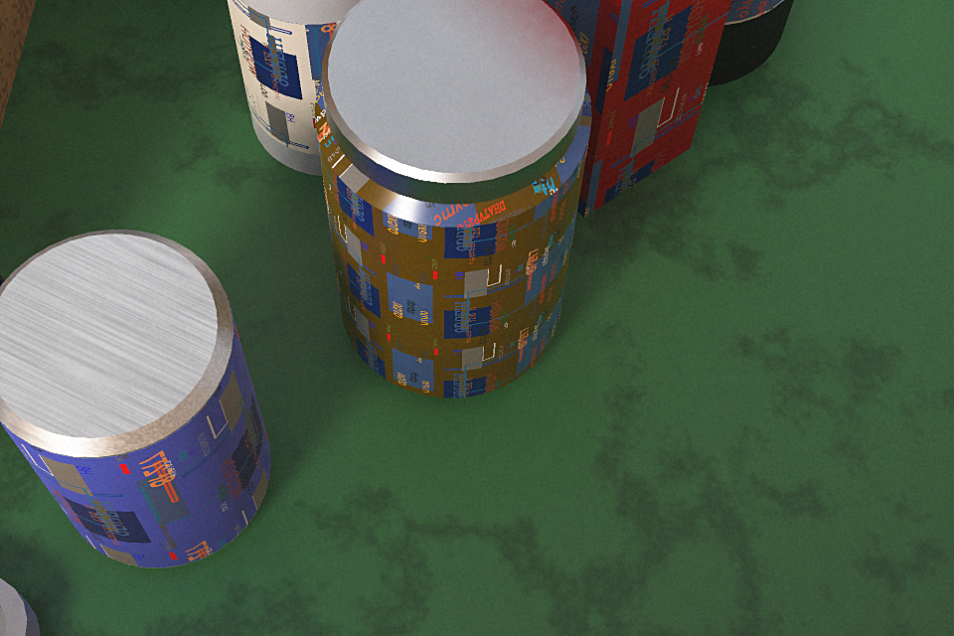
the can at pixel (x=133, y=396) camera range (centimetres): 38.6
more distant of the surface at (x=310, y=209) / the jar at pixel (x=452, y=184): surface at (x=310, y=209)
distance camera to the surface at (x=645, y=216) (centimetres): 54.7
